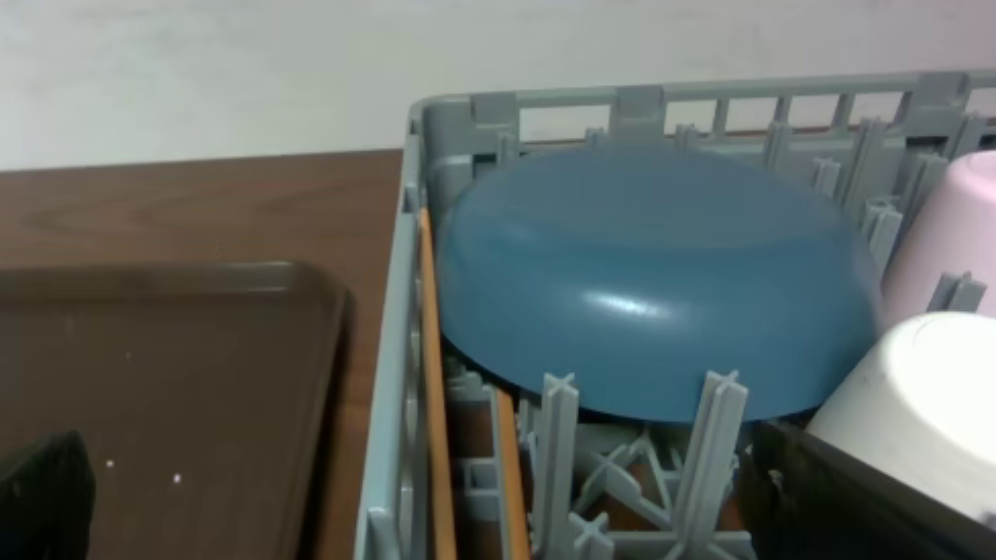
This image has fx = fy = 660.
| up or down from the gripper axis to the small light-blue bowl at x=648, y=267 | down |
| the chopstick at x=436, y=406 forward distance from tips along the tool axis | 0.13 m |
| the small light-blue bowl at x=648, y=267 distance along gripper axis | 0.14 m |
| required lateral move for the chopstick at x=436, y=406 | right |
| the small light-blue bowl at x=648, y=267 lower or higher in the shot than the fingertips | higher |
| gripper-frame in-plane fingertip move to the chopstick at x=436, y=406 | right by 0.01 m; down by 0.09 m |
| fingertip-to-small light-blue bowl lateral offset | right by 0.09 m |
